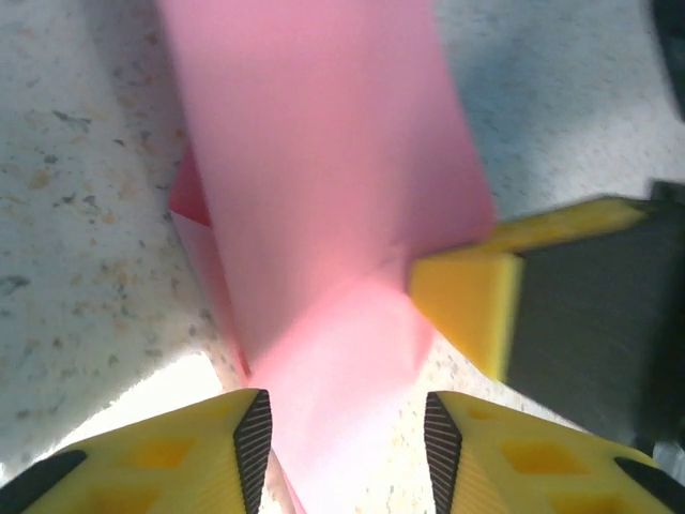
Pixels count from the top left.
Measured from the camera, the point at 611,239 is 9.4 centimeters away.
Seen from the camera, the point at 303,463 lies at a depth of 14.0 centimeters.
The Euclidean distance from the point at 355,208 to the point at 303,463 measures 8.7 centimeters.
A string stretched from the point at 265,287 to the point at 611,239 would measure 8.7 centimeters.
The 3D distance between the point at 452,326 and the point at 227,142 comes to 8.0 centimeters.
